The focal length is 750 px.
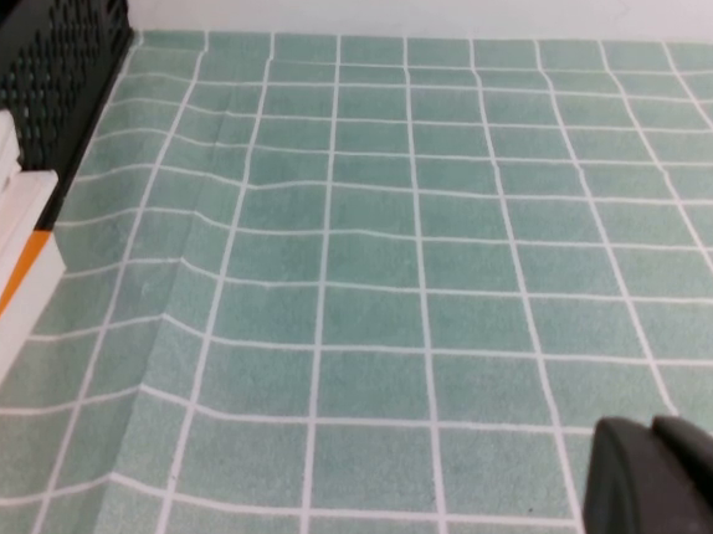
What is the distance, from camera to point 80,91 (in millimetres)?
428

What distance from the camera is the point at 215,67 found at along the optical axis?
1.714ft

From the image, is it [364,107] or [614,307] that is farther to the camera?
[364,107]

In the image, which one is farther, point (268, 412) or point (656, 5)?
point (656, 5)

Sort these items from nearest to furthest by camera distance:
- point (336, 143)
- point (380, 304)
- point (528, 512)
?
point (528, 512)
point (380, 304)
point (336, 143)

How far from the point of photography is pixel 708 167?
462mm

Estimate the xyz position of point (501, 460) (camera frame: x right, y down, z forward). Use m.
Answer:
(0.056, 0.076, 0.296)

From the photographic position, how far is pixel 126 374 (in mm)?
306

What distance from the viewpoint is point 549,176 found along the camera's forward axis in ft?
1.457

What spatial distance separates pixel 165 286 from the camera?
0.347 m

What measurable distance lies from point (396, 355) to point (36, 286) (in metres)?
0.150

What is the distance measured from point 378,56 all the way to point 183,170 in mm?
197

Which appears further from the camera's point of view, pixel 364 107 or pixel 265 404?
pixel 364 107

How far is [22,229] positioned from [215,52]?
29.0 centimetres

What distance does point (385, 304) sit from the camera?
0.355m

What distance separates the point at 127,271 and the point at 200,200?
0.223 feet

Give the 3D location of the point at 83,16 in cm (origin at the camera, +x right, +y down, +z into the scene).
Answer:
(-15.8, -14.5, 43.5)

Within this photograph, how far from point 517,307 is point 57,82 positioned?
0.857 feet

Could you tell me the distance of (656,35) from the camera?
583mm

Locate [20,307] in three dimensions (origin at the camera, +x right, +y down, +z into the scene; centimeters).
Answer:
(-12.1, 1.5, 27.0)

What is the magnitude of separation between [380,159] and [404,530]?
239 mm

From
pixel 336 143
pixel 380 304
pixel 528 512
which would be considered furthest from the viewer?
pixel 336 143

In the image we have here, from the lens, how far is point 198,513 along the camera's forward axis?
0.876 ft
